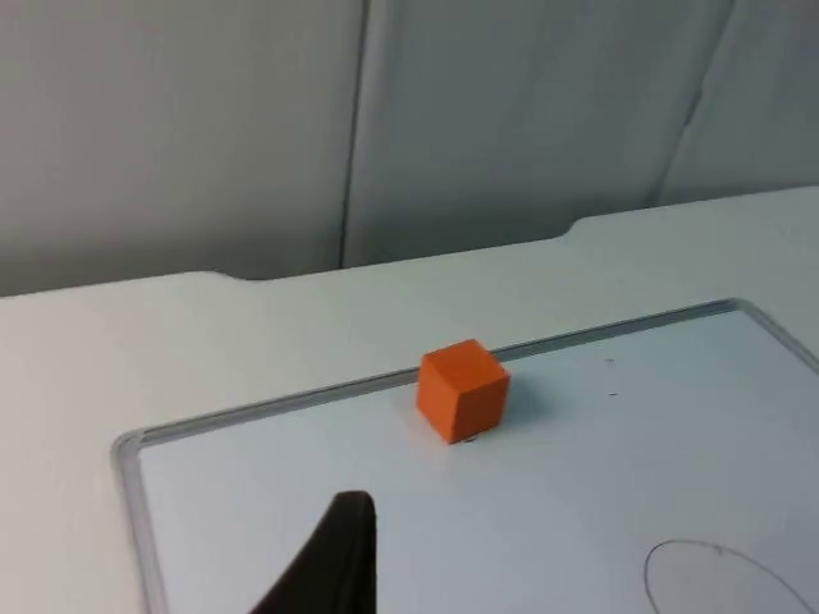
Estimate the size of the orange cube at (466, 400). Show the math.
Real size: about 6.8 cm
Edges: (448, 346), (477, 433)
Apparent size = sqrt((477 - 448)^2 + (433 - 346)^2) = 92 px
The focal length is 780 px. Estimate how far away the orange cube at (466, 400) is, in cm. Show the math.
Distance = focal length * real size / apparent size = 780 * 6.8 / 92 = 57.7 cm
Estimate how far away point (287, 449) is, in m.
0.561
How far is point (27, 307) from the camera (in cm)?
66.2
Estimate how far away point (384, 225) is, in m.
0.823
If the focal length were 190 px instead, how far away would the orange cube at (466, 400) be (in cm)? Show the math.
Distance = focal length * real size / apparent size = 190 * 6.8 / 92 = 14.0 cm
